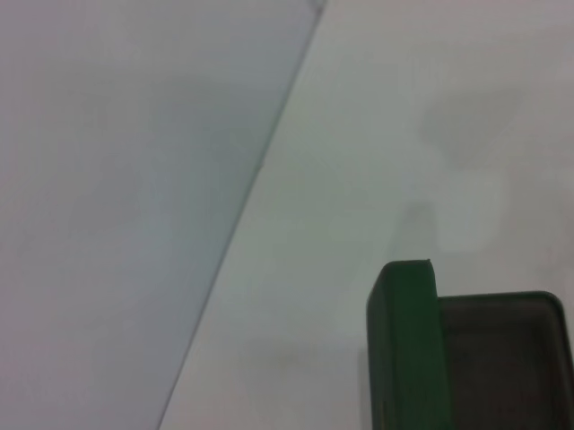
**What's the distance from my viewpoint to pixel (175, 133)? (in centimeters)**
35.4 cm

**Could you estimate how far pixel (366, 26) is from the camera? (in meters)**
0.427 m

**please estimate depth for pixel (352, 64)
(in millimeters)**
418 mm

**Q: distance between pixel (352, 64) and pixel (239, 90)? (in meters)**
0.093 m

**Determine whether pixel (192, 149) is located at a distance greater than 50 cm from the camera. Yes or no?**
no

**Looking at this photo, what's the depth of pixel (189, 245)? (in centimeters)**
38.0 cm

